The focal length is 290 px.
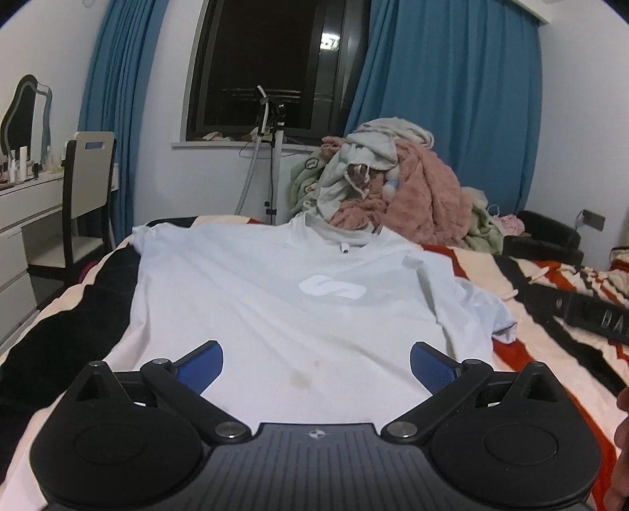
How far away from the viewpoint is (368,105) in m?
1.428

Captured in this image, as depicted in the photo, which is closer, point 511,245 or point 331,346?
point 331,346

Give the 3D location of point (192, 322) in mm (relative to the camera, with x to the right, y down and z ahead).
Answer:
(-135, 52, 297)

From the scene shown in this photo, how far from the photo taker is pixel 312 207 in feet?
4.256

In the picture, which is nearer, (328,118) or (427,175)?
(427,175)

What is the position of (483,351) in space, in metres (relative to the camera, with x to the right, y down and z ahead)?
(0.204, 0.094, 0.308)

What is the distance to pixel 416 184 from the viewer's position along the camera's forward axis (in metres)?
1.094

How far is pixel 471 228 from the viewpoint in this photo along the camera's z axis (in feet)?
4.167

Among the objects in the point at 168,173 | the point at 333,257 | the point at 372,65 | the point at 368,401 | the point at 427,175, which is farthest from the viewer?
the point at 168,173

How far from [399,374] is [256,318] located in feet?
0.539

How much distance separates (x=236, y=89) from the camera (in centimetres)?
147.7

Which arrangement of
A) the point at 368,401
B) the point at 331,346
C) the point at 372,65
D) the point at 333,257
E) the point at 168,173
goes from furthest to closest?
1. the point at 168,173
2. the point at 372,65
3. the point at 333,257
4. the point at 331,346
5. the point at 368,401

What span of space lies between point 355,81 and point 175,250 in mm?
1658

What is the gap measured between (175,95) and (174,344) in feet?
5.646

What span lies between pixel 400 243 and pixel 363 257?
0.093 metres

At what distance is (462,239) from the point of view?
1.282 metres

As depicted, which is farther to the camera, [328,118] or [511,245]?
[328,118]

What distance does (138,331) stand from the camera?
262mm

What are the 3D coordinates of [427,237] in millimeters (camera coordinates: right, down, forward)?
(450, -150, 1129)

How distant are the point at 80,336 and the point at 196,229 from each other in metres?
0.283

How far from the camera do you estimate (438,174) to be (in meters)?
1.148

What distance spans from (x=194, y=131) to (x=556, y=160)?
2389mm

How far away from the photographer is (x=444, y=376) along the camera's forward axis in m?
0.100
